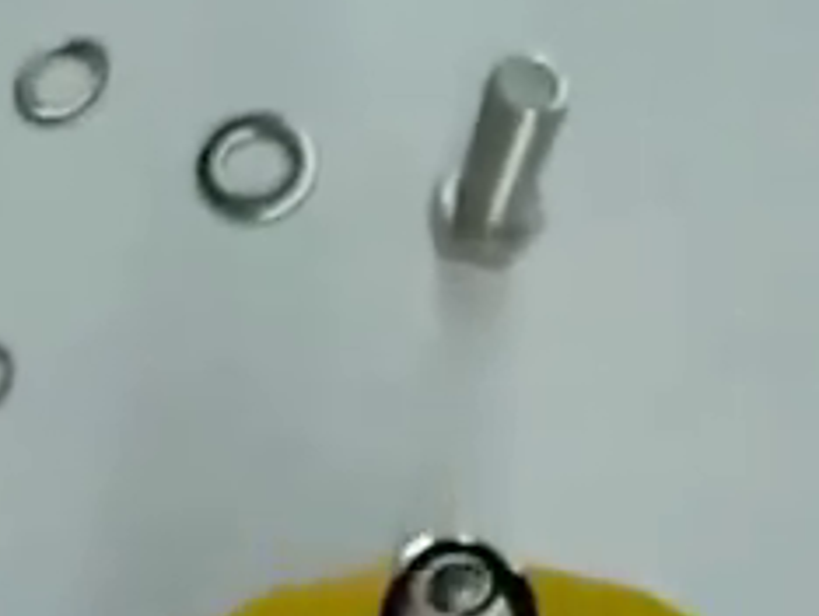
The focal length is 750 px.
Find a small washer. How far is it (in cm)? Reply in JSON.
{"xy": [260, 127], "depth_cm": 22.5}
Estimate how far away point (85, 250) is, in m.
0.204
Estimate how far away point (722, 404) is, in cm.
20.2
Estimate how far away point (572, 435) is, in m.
0.195
